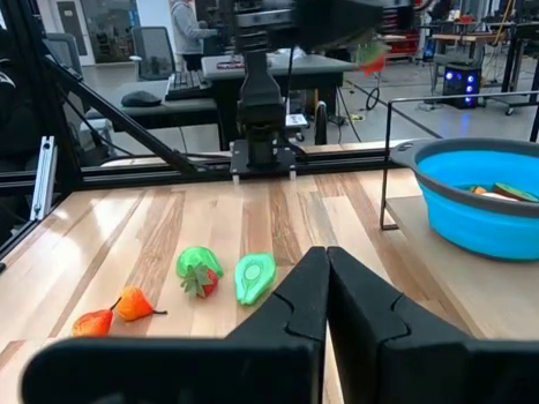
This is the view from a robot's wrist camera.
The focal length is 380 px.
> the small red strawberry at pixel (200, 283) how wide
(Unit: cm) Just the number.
3.6
